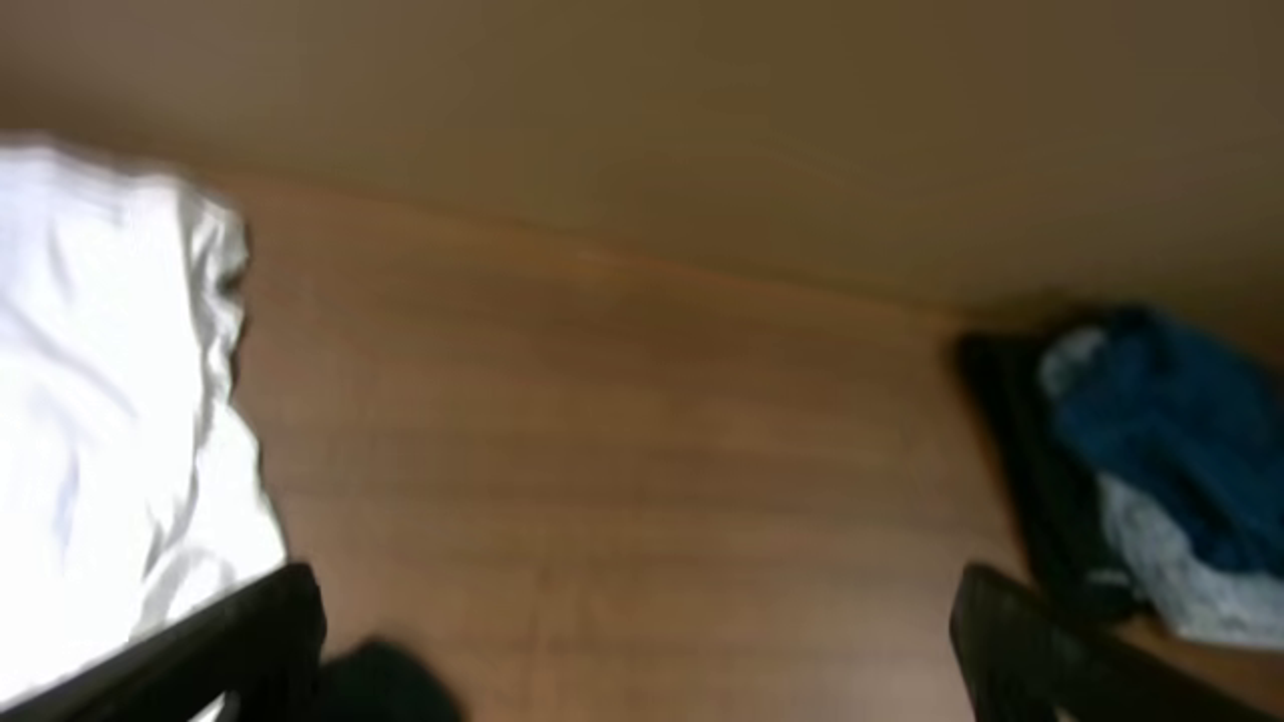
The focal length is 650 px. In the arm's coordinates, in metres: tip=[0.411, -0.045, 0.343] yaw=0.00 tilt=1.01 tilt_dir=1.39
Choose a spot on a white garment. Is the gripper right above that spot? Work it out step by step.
White garment: at (101, 402)
Spot straight below the gripper: (477, 703)
Gap right in the picture ≈ -0.248 m
Gap up in the picture ≈ 0.156 m
Picture right, in the arm's axes = (cos(yaw), sin(yaw)) = (cos(0.00), sin(0.00)) = (1.000, 0.000)
Picture up, in the arm's axes = (-sin(yaw), cos(yaw)) = (0.000, 1.000)
Move = gap right * picture right + gap up * picture up = -0.248 * (1.000, 0.000) + 0.156 * (0.000, 1.000) = (-0.248, 0.156) m
Target = tip + move = (0.411, -0.045) + (-0.248, 0.156) = (0.163, 0.111) m
Distance to move = sqrt((-0.248)^2 + 0.156^2) = 0.293 m
Lined up (within 0.02 m)? 0.293 >= 0.02, so no
